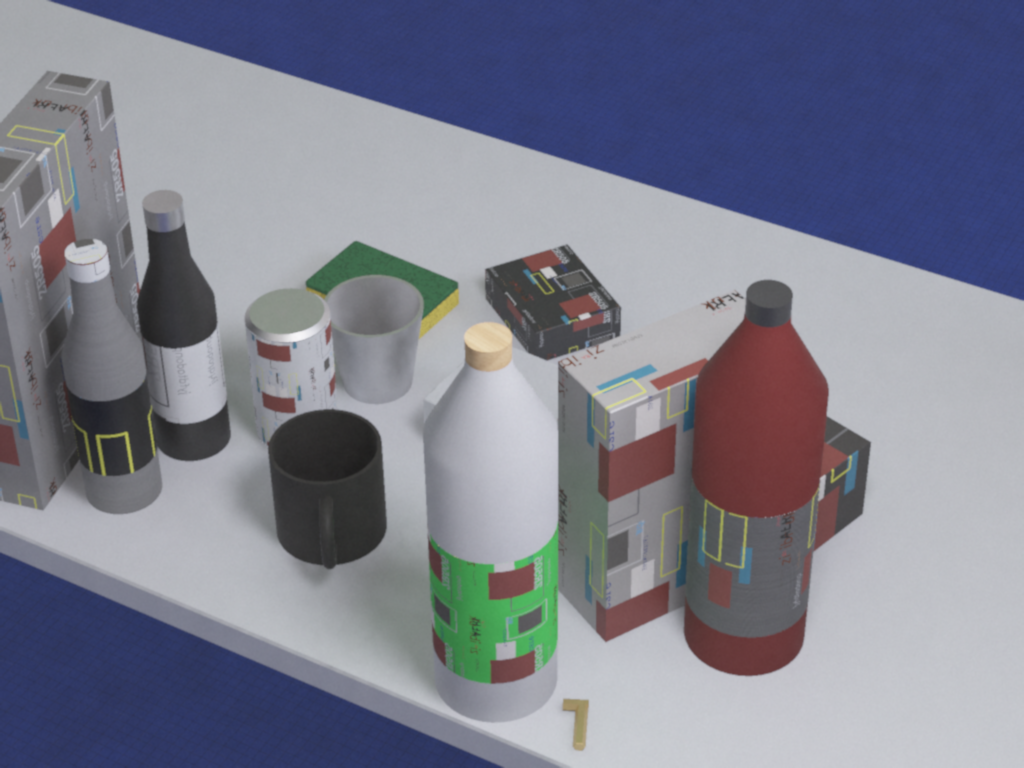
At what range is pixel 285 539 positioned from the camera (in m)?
1.746

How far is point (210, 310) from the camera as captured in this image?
1761 mm

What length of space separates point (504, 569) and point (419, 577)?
218 mm

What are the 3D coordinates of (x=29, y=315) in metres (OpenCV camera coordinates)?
(-0.356, -0.050, 1.704)

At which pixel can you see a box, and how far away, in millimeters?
[552, 303], 1931 millimeters

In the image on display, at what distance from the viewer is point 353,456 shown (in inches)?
69.94

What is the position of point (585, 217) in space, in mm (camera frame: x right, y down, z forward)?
(66, -150, 2082)

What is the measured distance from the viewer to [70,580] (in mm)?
1771

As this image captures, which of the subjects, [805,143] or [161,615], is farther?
[805,143]

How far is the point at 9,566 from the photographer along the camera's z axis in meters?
2.783

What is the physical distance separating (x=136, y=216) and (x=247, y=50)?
1.632 metres

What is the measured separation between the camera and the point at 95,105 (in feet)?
5.712

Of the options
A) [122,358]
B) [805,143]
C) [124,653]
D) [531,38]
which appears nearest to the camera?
[122,358]

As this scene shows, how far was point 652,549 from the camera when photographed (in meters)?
1.645

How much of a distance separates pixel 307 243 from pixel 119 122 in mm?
276

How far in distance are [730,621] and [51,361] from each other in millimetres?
551

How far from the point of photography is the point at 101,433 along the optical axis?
5.693 ft
